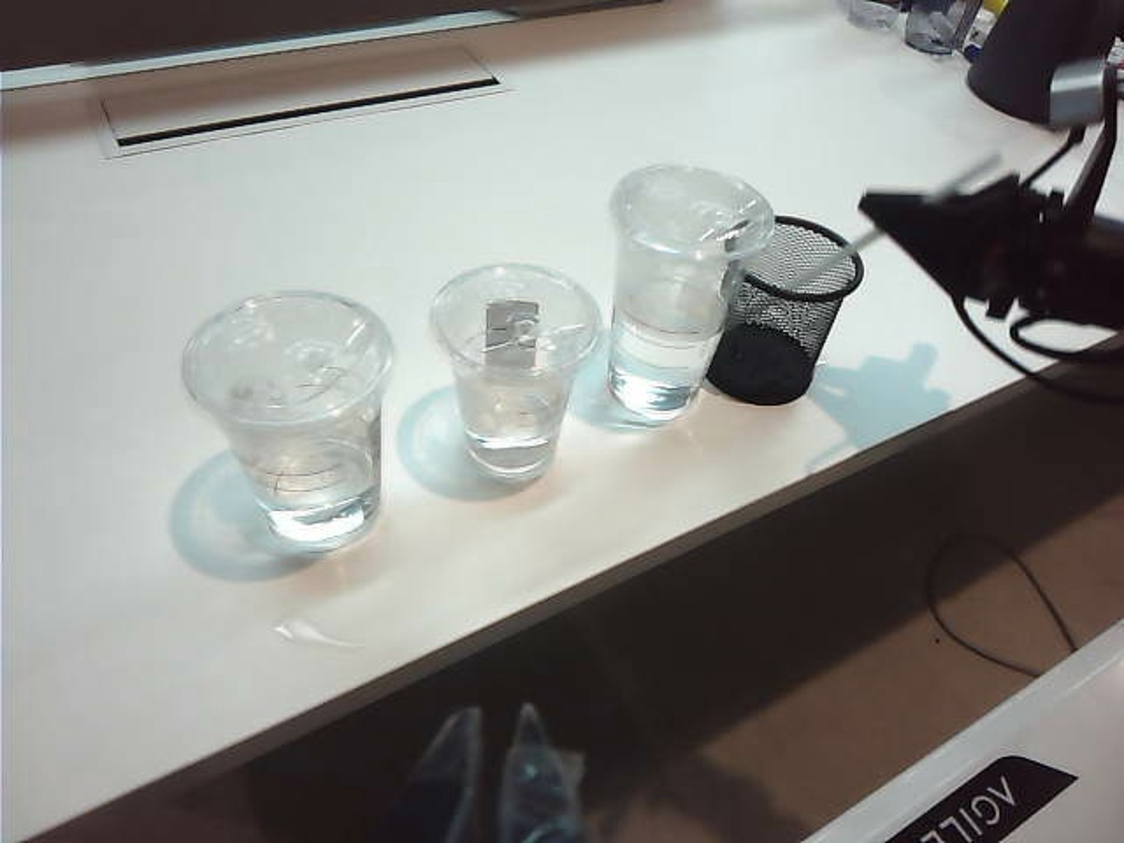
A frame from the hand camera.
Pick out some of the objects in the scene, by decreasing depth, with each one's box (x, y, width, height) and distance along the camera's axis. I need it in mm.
black mesh pen holder: [708, 216, 156, 190], 546 mm
clear plastic cup: [609, 165, 166, 257], 458 mm
clear plastic cup: [430, 263, 171, 218], 446 mm
clear plastic cup: [183, 292, 209, 258], 381 mm

